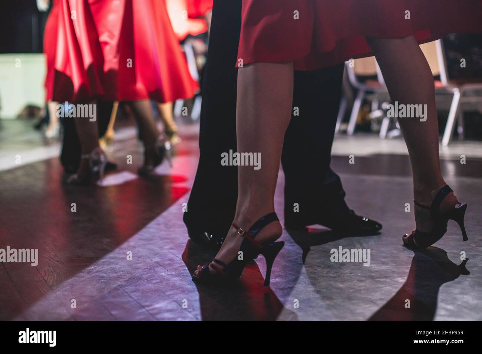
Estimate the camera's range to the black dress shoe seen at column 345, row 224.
2029 mm.

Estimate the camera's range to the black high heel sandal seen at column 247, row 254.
1608 mm.

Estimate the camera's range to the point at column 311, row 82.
2039 mm.

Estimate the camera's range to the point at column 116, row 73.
2805 mm.

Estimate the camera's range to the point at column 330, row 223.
2047 mm.

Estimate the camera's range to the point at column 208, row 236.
1909 mm.

